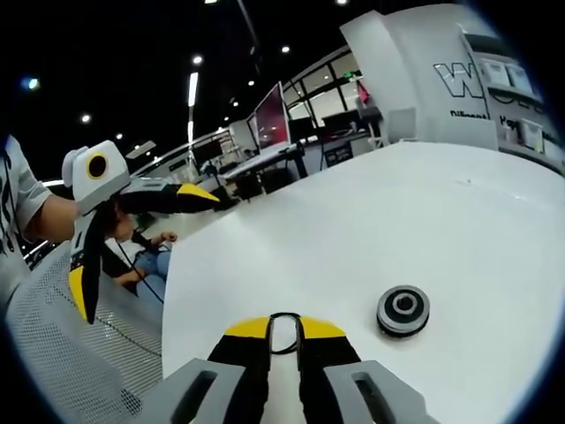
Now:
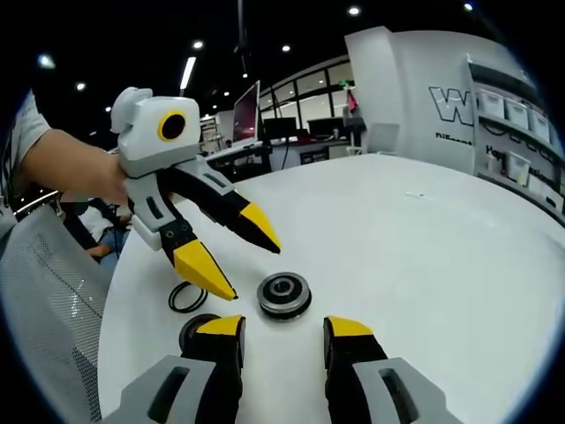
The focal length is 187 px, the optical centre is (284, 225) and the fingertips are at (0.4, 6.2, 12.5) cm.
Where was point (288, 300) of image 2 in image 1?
[411, 319]
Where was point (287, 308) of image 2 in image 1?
[414, 326]
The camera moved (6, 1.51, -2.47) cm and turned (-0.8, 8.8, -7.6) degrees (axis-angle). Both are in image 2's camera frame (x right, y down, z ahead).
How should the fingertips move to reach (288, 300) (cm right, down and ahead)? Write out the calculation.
Same point in image 1: (411, 319)
Lens distortion: too large to triangulate
Depth by eye ≈ 13.2 cm
Right of the camera ≈ 0.3 cm
Down from the camera ≈ 5.6 cm
From the fingertips = (right, down, depth) - fingertips = (0.3, 5.6, 13.2) - (0.4, 6.2, 12.5) = (-0.1, -0.6, 0.7) cm
Would closing now pinch that exact spot? maybe
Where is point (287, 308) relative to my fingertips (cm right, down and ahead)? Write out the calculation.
Same point in image 1: (414, 326)
Lens distortion: too large to triangulate
Depth by eye ≈ 12.6 cm
Right of the camera ≈ 0.2 cm
Down from the camera ≈ 6.0 cm
From the fingertips = (right, down, depth) - fingertips = (0.2, 6.0, 12.6) - (0.4, 6.2, 12.5) = (-0.2, -0.2, 0.1) cm
Would closing now pinch that exact spot? yes
